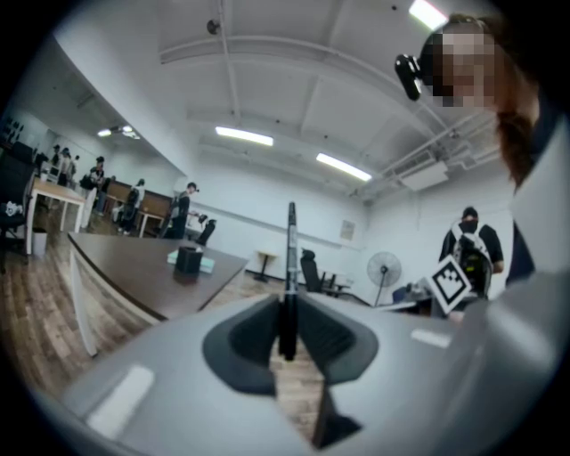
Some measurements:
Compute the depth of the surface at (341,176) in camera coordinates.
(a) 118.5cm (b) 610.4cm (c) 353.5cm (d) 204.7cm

c

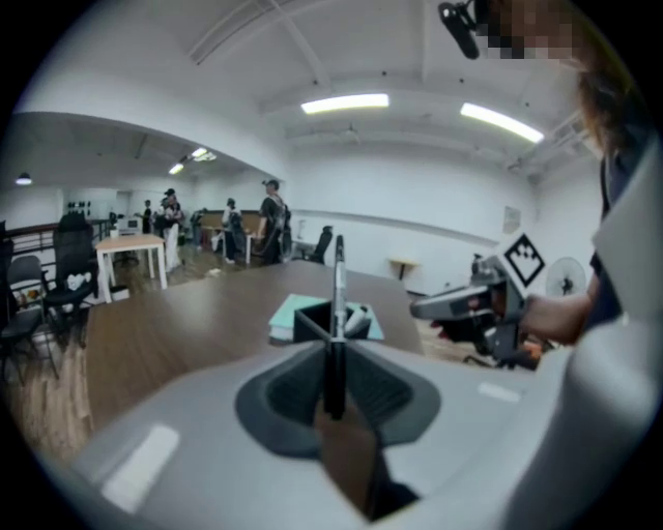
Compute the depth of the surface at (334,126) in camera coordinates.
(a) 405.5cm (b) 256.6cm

b

